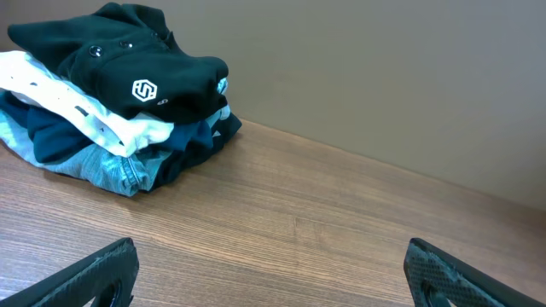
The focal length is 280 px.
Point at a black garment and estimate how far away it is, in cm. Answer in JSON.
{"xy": [111, 49], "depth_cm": 27.6}
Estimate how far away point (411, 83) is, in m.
0.569
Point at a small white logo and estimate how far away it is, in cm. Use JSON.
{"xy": [145, 89], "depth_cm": 27.0}
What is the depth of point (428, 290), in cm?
8.2
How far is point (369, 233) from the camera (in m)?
0.416
